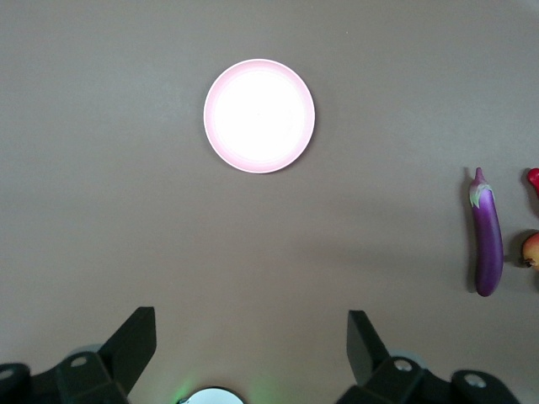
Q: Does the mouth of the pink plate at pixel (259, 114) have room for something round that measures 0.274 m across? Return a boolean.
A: false
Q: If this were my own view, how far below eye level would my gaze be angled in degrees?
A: 80
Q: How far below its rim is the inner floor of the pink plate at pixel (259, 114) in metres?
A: 0.016
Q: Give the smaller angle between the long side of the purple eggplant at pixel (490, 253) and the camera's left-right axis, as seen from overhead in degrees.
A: 80
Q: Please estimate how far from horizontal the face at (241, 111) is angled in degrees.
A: 1
